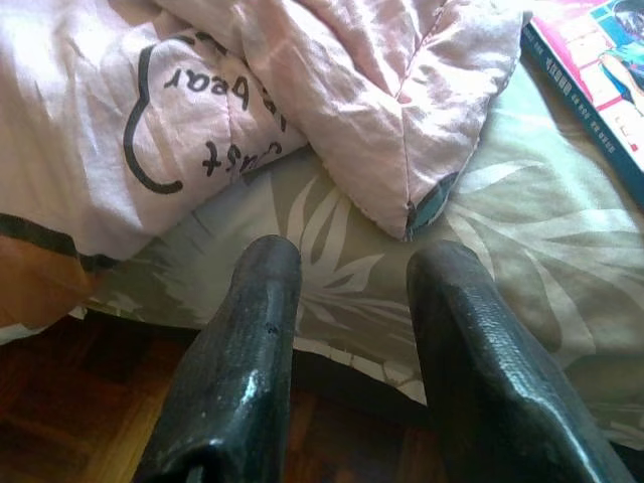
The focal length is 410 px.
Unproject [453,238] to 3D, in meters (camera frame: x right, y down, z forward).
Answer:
(0.058, -0.001, 0.174)

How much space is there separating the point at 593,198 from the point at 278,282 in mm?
167

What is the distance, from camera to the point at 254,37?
15.6 centimetres

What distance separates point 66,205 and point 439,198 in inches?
5.76

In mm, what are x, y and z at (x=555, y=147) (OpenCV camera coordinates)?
(112, -44, 187)

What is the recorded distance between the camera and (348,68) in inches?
6.04

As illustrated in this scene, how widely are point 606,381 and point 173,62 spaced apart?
0.240 meters

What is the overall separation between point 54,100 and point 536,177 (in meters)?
0.201

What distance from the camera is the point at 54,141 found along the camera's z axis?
149 millimetres

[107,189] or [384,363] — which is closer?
[107,189]

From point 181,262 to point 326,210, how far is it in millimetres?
84

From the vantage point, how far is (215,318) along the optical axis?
2.70 inches

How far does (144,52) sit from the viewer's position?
158 millimetres

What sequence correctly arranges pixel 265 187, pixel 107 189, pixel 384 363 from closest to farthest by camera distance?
pixel 107 189
pixel 265 187
pixel 384 363

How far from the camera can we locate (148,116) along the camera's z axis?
15.5 cm

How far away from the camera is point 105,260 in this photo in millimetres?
166

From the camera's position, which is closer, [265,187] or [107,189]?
[107,189]

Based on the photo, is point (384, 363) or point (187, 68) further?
point (384, 363)

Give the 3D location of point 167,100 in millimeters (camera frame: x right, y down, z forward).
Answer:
(-59, -55, 157)

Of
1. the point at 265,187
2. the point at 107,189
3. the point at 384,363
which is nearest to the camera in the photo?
the point at 107,189

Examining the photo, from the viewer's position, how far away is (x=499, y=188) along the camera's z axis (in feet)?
0.586

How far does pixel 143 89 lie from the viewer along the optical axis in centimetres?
15.6

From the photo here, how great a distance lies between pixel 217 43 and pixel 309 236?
9.1 cm
